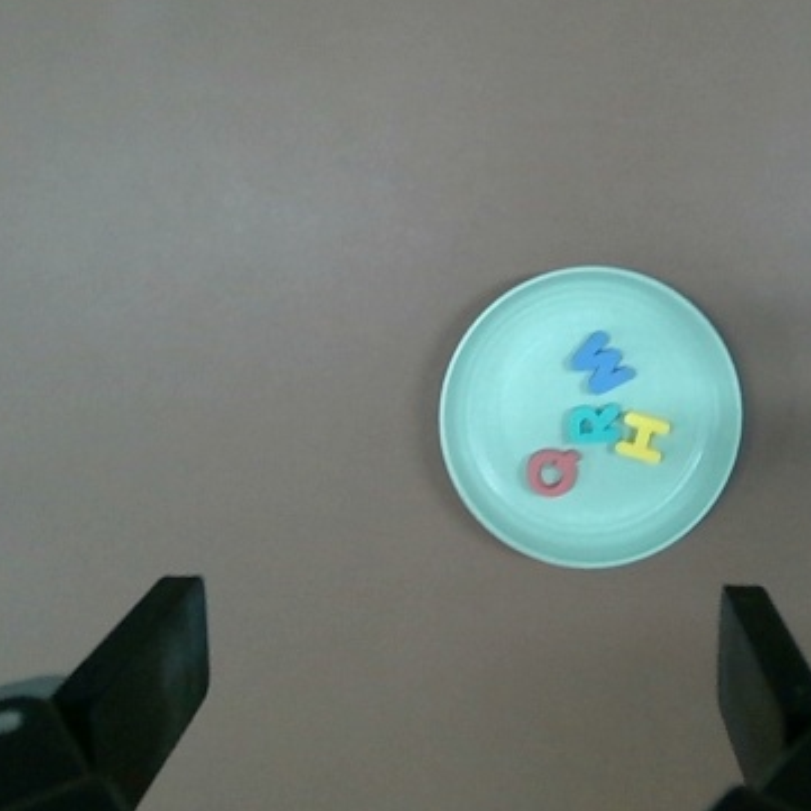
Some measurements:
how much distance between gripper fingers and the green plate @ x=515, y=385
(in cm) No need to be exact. Looks like 43 cm.
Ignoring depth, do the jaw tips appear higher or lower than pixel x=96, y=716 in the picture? The jaw tips are higher in the picture.
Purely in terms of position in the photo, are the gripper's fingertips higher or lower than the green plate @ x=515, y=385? In the photo, the gripper's fingertips appear lower than the green plate @ x=515, y=385.
